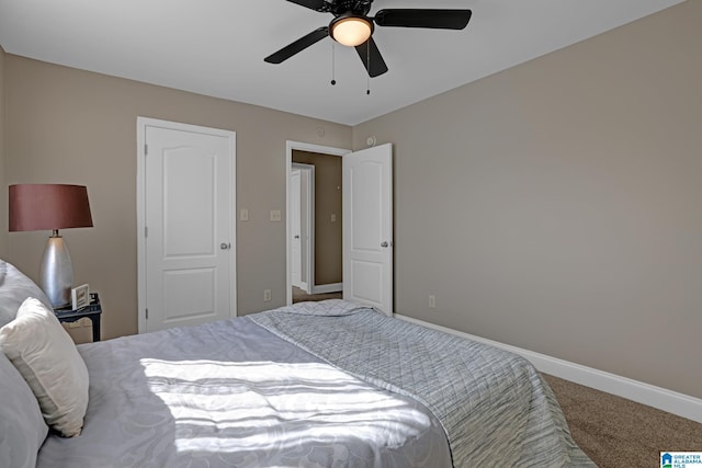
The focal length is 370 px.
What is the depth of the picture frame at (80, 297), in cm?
235.2
